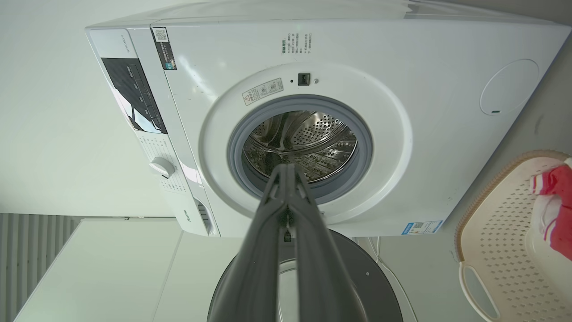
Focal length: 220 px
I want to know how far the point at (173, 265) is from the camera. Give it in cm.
134.1 centimetres

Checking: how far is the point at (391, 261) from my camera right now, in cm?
109.1 centimetres

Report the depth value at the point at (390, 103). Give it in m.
0.431 metres

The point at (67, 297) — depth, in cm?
118.5 centimetres

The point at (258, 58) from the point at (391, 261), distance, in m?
1.154 metres

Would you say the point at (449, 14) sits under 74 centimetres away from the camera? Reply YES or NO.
YES

